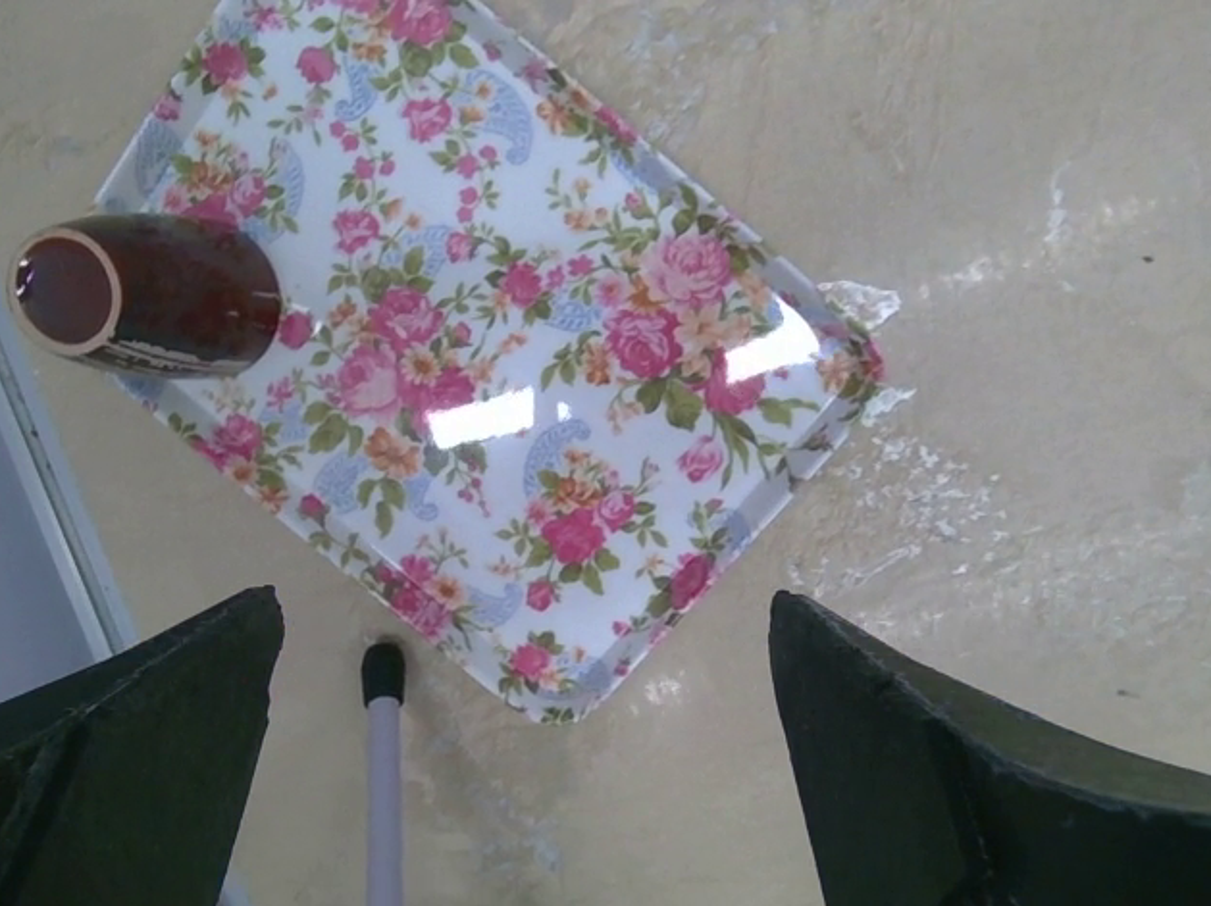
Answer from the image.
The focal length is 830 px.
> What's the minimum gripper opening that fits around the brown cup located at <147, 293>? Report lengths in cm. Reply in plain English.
The width of the brown cup located at <147, 293> is 5.9 centimetres.
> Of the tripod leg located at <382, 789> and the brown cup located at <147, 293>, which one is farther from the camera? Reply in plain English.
Between the tripod leg located at <382, 789> and the brown cup located at <147, 293>, the one that lies farther from the camera is the tripod leg.
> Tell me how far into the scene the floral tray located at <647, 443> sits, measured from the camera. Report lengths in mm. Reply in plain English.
Along the camera's viewing axis, the floral tray located at <647, 443> is 344 millimetres out.
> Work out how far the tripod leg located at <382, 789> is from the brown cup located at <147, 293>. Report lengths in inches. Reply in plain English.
As the crow flies, the tripod leg located at <382, 789> to the brown cup located at <147, 293> is 8.1 inches.
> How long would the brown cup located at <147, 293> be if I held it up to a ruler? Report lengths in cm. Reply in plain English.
In real life, the brown cup located at <147, 293> is about 9.8 centimetres long.
